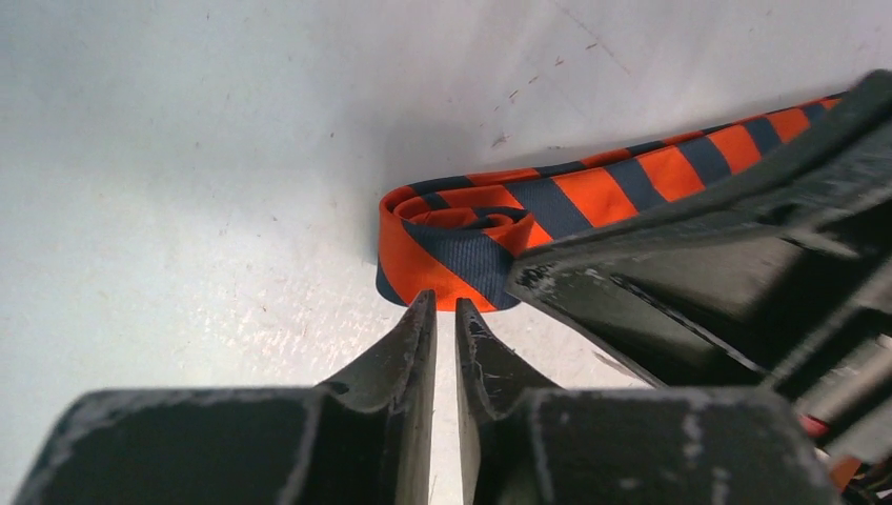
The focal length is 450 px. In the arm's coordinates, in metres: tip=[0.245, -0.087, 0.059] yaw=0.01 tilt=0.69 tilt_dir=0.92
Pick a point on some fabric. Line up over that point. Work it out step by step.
Fabric: pixel (457, 255)
Spot straight below the gripper: (421, 288)
Offset right in the image ≈ 0.009 m
Offset up in the image ≈ 0.015 m
Image right, in the arm's axes = (cos(yaw), sin(yaw)) = (cos(0.01), sin(0.01)) = (1.000, 0.010)
Image up, in the arm's axes = (-sin(yaw), cos(yaw)) = (-0.010, 1.000)
Move = offset right × image right + offset up × image up = 0.009 × (1.000, 0.010) + 0.015 × (-0.010, 1.000) = (0.009, 0.015) m
New position = tip + move = (0.245, -0.087) + (0.009, 0.015) = (0.254, -0.072) m
Length of the move = √(0.009² + 0.015²) = 0.017 m
Lined up to begin with (within 0.02 m)? 0.017 < 0.02, so yes
